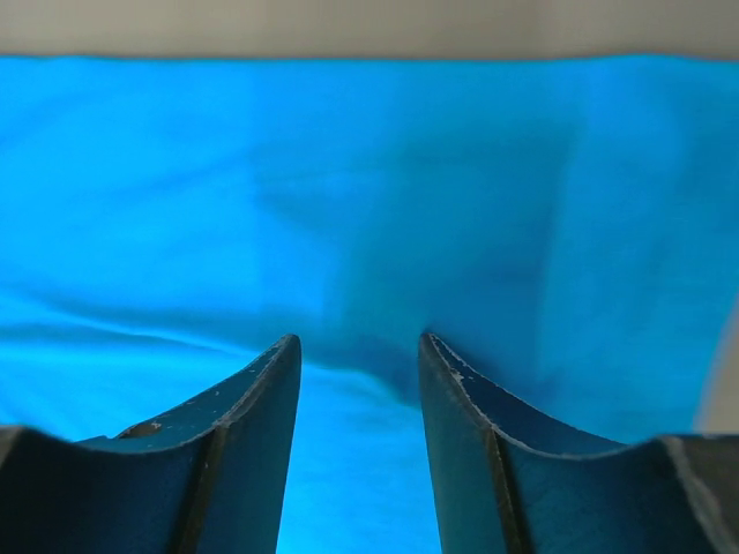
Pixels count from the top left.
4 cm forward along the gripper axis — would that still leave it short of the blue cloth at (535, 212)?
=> no
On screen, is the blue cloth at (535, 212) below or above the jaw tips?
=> above
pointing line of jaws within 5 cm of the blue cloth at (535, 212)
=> no
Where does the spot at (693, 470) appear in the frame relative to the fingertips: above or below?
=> below
